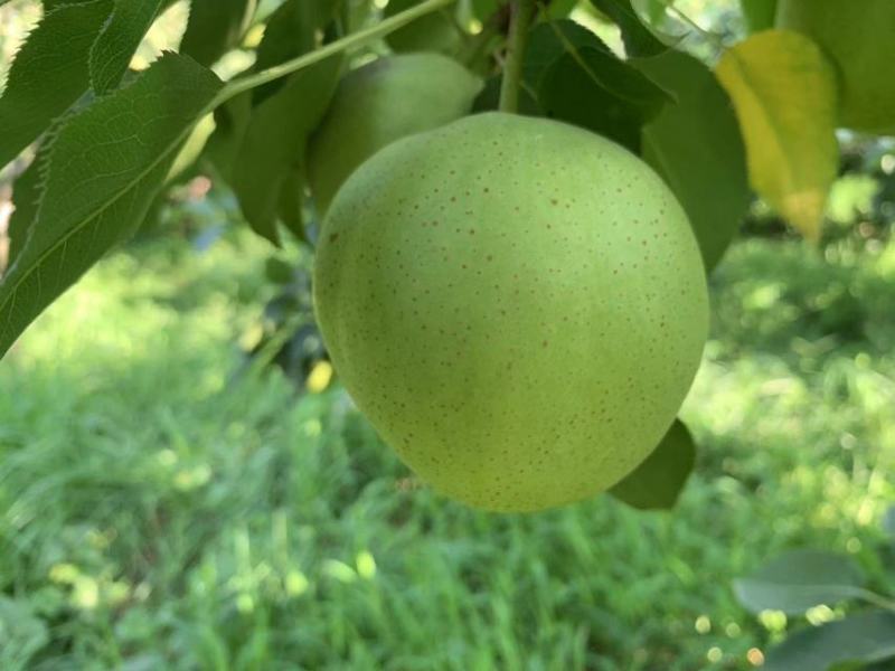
* **camera depth of the yellow leaf at [785, 122]:** 0.445 m
* **proximity winner the green pear at [512, 306] vs the dark green leaf at [699, 150]:** the green pear
* **distance from the green pear at [512, 306] to the yellow leaf at [785, 122]:** 0.135 m
* **straight-line distance the dark green leaf at [699, 150] to pixel [650, 487]:** 0.092 m
